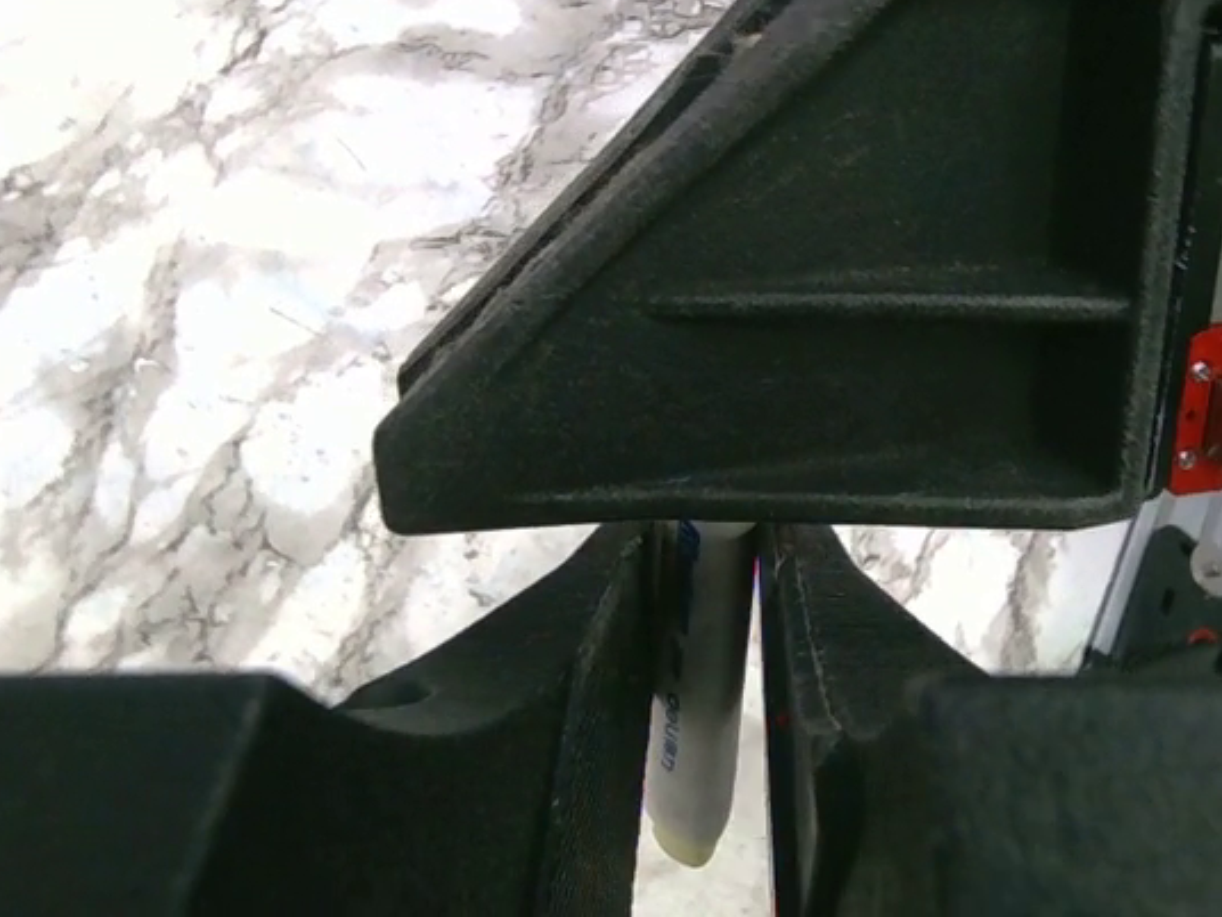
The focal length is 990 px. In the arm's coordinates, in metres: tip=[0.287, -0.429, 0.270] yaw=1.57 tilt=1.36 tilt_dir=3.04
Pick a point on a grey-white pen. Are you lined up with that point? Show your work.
Grey-white pen: pixel (705, 712)
Where the gripper would land, going straight down: (713, 504)
Error right in the image: about -0.005 m
Error up in the image: about -0.031 m
Image right, in the arm's axes = (cos(yaw), sin(yaw)) = (cos(1.57), sin(1.57)) = (0.001, 1.000)
Image up, in the arm's axes = (-sin(yaw), cos(yaw)) = (-1.000, 0.001)
Move = error right * image right + error up * image up = -0.005 * (0.001, 1.000) + (-0.031) * (-1.000, 0.001) = (0.031, -0.005) m
New position = tip + move = (0.287, -0.429) + (0.031, -0.005) = (0.318, -0.434) m
Length of the move = sqrt(0.031^2 + (-0.005)^2) = 0.031 m
Lined up (within 0.02 m)? 0.031 >= 0.02, so no
